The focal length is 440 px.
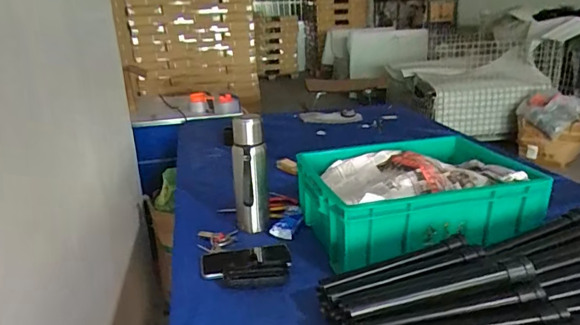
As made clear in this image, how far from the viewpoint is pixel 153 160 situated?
6.042 ft

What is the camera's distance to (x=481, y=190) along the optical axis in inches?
29.55

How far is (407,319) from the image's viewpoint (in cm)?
55.3

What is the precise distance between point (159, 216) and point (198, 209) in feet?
1.473

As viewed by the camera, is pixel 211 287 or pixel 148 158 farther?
pixel 148 158

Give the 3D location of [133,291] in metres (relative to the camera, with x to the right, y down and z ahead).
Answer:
(-0.535, 0.444, 1.511)

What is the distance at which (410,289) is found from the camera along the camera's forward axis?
58.5 cm

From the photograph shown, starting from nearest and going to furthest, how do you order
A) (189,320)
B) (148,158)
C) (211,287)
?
(189,320)
(211,287)
(148,158)

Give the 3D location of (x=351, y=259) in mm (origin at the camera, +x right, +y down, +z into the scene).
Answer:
(104, 162, 740)

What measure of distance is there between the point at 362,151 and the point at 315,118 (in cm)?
70.3

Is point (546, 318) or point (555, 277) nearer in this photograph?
point (546, 318)

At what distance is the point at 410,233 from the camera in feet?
2.430

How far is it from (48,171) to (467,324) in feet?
3.124

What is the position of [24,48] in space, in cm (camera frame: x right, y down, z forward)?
(-42.0, -18.0, 69.9)

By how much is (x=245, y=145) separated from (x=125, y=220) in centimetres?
77.0

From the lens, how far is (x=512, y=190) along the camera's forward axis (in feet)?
2.510

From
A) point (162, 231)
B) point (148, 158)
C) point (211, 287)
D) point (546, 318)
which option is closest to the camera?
point (546, 318)

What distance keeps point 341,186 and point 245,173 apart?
0.211m

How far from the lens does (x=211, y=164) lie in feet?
4.319

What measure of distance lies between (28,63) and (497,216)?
2.743ft

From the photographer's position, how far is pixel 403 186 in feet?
2.568

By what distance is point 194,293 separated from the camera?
724mm

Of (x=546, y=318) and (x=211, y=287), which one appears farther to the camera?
(x=211, y=287)
